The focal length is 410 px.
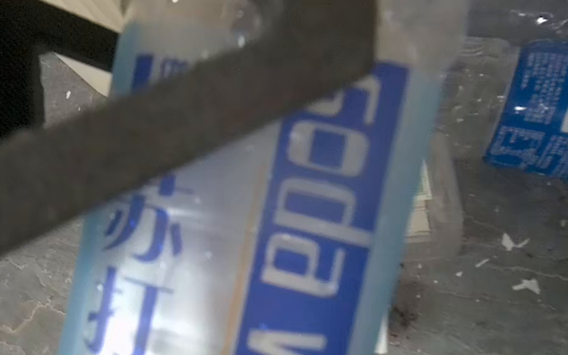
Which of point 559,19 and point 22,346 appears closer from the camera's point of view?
point 559,19

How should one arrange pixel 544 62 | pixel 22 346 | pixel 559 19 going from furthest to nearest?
1. pixel 22 346
2. pixel 559 19
3. pixel 544 62

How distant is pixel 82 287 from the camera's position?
57mm

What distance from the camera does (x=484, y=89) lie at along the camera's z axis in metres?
0.261

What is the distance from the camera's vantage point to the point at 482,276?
278 mm

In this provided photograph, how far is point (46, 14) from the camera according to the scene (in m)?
0.111

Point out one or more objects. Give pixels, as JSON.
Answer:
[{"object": "soda-water bottle", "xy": [232, 348]}]

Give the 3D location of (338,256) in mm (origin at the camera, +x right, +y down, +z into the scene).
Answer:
(7, 11, 61)

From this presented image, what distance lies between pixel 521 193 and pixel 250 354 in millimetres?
274

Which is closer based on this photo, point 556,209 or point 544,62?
point 544,62

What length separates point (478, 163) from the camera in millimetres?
307

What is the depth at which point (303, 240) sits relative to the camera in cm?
5.9

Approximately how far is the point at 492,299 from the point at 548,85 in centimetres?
10.8

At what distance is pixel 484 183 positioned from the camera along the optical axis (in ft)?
0.986

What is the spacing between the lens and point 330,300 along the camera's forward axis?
6.0 cm

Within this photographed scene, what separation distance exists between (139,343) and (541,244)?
0.276m

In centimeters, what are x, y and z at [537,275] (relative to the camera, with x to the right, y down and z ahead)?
(13.1, 5.3, 27.3)

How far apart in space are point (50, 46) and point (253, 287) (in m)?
0.099
